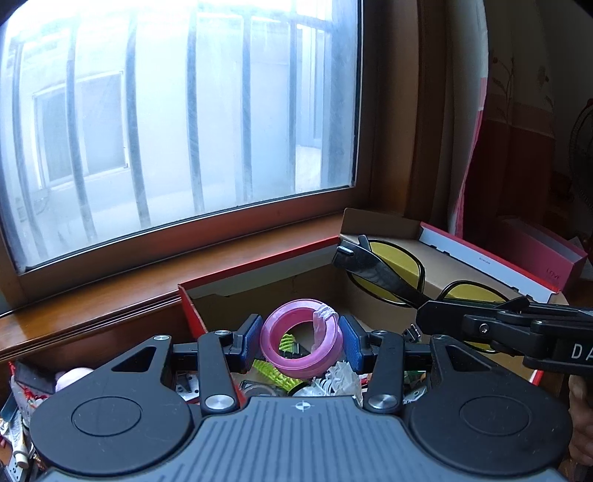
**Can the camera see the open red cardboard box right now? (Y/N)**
Y.

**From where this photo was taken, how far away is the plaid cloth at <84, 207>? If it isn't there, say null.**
null

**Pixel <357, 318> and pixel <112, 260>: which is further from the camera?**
Pixel <357, 318>.

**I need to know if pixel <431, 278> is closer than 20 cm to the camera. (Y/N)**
N.

